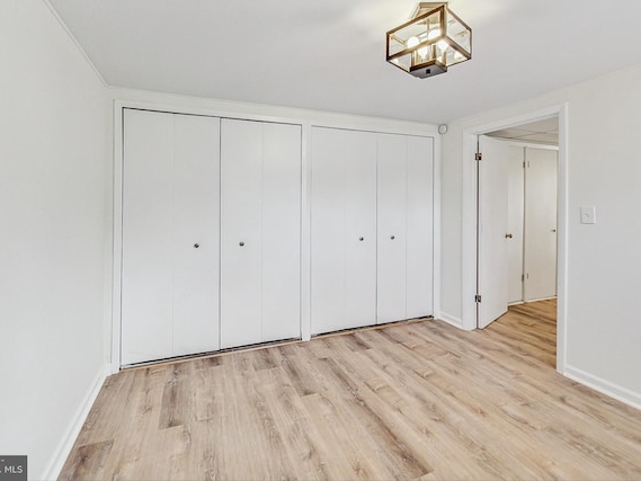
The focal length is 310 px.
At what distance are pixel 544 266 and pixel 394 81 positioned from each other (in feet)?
12.4

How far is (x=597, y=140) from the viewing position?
231 centimetres

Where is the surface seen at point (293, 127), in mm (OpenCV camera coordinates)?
(-266, -1087, 2994)

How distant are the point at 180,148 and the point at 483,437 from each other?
2950 mm

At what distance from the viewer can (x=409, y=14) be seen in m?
1.56

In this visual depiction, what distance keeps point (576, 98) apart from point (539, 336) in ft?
7.41

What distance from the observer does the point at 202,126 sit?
266 centimetres

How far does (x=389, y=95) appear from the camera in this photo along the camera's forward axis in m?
2.67

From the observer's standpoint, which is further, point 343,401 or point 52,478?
point 343,401

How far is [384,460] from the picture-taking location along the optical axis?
162 centimetres

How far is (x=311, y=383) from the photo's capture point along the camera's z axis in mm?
2347

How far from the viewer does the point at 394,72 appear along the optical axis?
7.27 feet

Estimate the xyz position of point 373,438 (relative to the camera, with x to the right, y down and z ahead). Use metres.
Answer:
(0.30, 1.12, 1.77)

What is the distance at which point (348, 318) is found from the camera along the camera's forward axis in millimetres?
3351

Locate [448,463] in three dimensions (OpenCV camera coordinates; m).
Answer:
(0.65, 1.13, 1.60)

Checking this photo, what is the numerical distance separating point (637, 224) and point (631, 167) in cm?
39

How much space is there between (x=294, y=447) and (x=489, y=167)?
3.28m

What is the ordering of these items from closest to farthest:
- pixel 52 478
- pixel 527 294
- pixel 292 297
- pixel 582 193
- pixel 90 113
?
pixel 52 478, pixel 90 113, pixel 582 193, pixel 292 297, pixel 527 294

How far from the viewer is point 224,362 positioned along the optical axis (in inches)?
105

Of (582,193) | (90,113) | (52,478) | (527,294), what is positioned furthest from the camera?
(527,294)

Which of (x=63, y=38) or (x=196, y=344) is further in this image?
(x=196, y=344)

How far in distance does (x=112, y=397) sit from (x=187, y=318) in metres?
0.75

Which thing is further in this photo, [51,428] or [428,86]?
[428,86]
